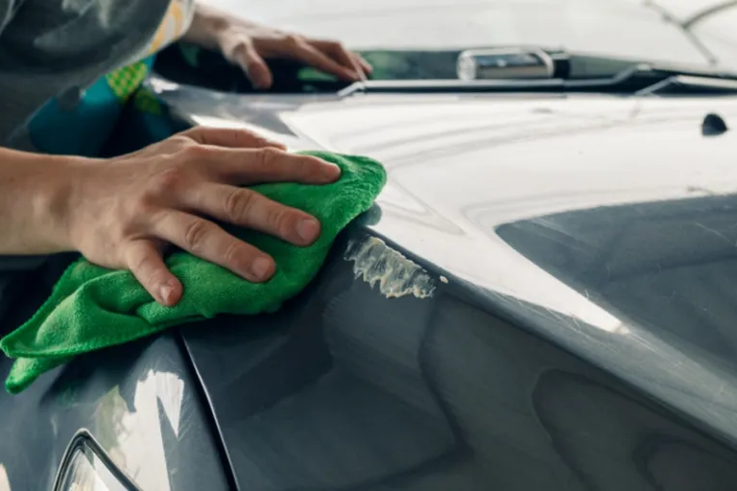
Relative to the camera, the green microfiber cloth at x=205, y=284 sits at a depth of 90.9 cm.
